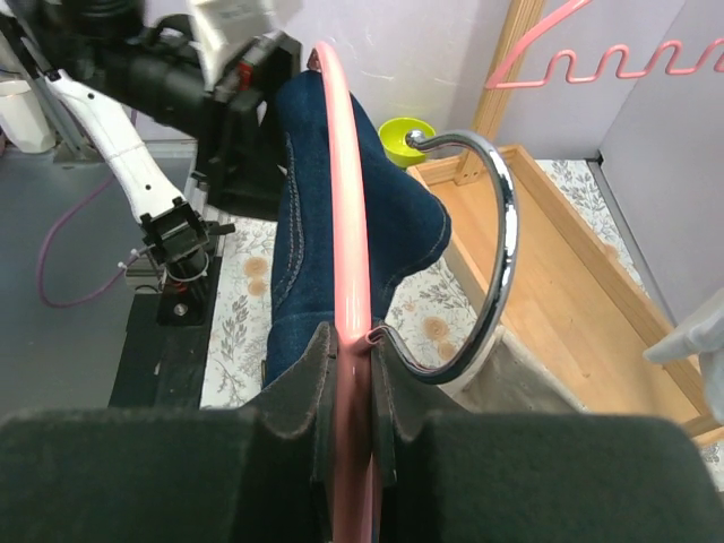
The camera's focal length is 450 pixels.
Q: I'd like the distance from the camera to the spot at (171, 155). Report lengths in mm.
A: 863 mm
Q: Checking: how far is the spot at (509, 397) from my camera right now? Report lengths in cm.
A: 51.8 cm
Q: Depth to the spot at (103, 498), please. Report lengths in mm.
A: 30 mm
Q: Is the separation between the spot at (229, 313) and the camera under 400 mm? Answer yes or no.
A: no
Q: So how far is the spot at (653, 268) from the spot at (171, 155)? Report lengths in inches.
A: 36.2 in
